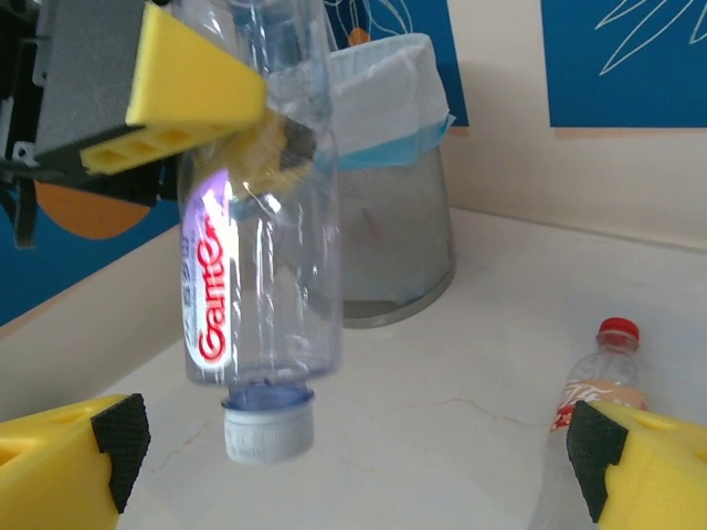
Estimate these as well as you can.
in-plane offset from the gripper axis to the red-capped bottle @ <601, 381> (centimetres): right: 17.8, then down: 14.3
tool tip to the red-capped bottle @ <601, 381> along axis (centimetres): 17.3
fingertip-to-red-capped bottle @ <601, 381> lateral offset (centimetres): right: 17.8
